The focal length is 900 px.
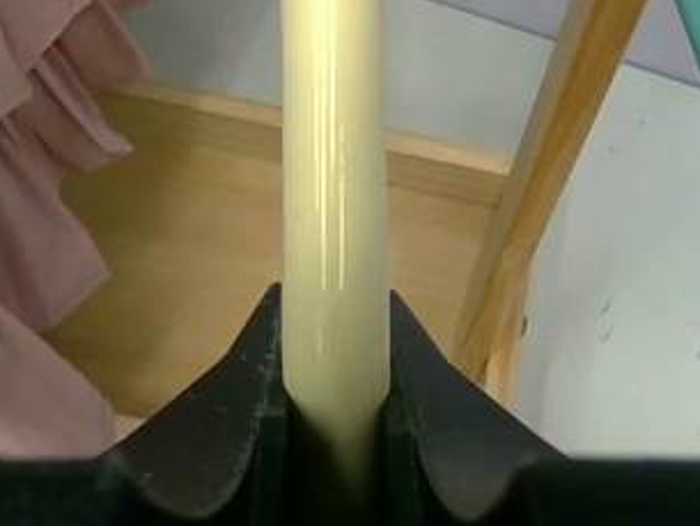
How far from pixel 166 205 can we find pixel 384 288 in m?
0.533

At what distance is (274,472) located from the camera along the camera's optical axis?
84 millimetres

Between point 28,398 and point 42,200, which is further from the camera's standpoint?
point 42,200

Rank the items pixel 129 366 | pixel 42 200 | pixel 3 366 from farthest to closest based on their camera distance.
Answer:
1. pixel 129 366
2. pixel 42 200
3. pixel 3 366

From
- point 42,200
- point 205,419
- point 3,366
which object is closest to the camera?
point 205,419

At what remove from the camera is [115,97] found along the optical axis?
1.987 feet

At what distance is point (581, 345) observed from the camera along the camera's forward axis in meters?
0.590

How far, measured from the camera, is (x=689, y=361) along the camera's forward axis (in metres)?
0.588

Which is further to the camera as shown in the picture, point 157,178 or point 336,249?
point 157,178

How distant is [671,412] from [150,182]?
37.5 cm

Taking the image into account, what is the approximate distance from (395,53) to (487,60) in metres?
0.071

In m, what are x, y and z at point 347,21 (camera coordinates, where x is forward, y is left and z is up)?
(0.093, 0.000, 0.025)

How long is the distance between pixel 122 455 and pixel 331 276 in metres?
0.028

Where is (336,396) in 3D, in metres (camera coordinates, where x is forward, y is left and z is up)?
(0.097, 0.001, -0.014)

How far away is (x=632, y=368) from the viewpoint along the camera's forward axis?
0.586 metres

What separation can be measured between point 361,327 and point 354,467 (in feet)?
0.050

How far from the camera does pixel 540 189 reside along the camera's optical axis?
1.228 ft

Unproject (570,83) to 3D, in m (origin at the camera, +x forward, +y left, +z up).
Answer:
(0.316, -0.078, 0.064)

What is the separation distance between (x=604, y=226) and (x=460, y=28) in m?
0.196

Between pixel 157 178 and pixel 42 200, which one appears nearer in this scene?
pixel 42 200

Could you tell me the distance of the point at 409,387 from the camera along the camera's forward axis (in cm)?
10.1

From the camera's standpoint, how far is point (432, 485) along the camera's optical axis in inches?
2.80

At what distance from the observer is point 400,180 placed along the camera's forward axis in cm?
61.5
